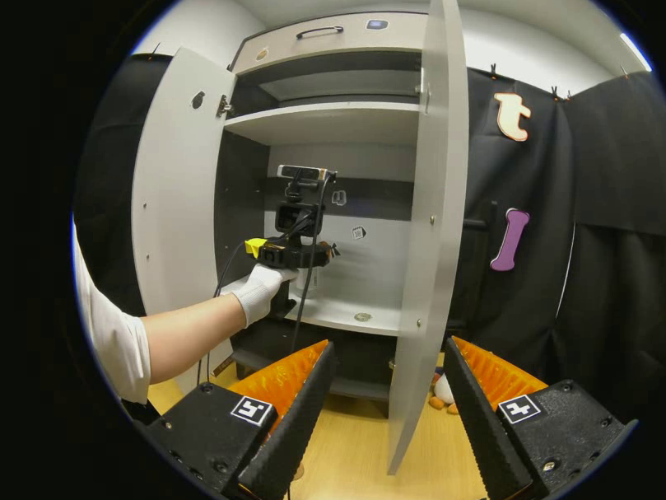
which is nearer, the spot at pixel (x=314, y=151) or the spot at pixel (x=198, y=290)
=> spot at pixel (x=198, y=290)
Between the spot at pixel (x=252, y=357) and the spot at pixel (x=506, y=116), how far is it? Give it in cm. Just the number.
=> 130.2
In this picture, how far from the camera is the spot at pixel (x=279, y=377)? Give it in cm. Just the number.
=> 10.6
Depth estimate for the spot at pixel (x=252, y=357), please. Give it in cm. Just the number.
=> 58.8
